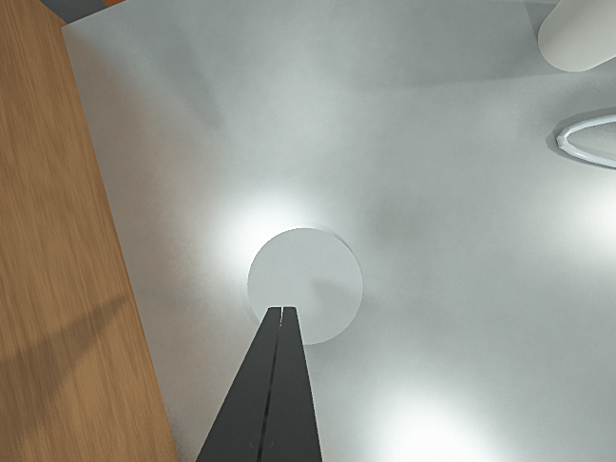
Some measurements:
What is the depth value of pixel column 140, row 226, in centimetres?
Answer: Close to 21.8 centimetres.
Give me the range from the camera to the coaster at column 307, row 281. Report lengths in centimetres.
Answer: About 20.4 centimetres from the camera.
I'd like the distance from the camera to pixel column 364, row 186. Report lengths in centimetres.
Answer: I'd estimate 20.7 centimetres.
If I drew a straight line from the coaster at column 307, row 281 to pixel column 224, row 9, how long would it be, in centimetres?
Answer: 24.5 centimetres
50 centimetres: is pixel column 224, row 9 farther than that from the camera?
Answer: no
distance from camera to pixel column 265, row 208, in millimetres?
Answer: Depth: 211 millimetres.
